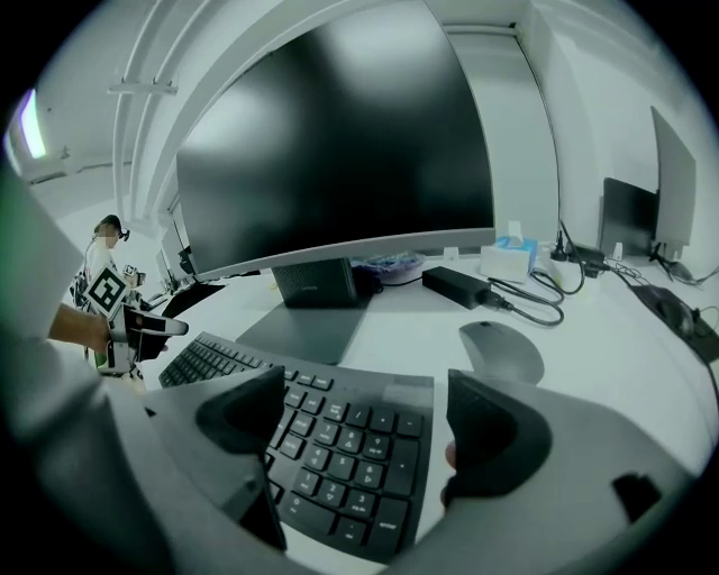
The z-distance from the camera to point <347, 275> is 28.0 centimetres.
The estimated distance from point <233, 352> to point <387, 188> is 29.0 centimetres.
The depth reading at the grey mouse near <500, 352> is 14.1 centimetres.
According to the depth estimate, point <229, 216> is 21.4 centimetres from the camera.
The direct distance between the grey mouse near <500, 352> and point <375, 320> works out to 17.4 centimetres.
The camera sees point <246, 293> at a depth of 54.0 centimetres.
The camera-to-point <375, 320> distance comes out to 26.5 centimetres.
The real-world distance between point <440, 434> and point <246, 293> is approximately 65.0 centimetres.
